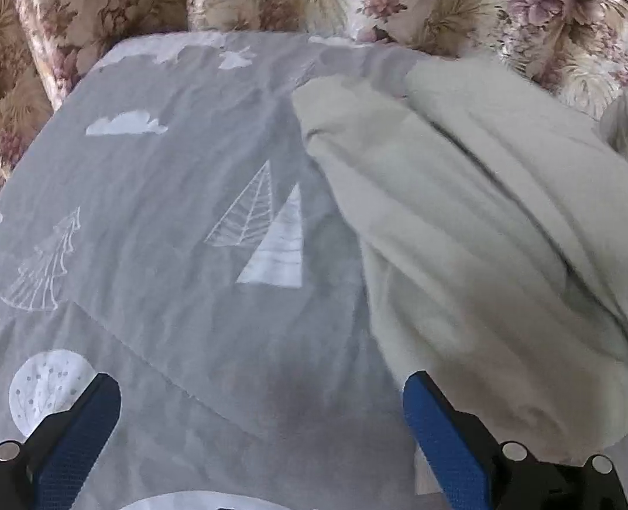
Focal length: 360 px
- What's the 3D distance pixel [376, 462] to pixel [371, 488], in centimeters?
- 1.3 cm.
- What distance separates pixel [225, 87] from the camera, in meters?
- 0.302 m.
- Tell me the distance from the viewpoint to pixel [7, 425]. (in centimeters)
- 12.3 cm.
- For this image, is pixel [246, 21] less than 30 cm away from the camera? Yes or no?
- No.
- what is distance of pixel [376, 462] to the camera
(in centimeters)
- 14.9 cm.
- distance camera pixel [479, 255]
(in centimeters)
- 17.8 cm.
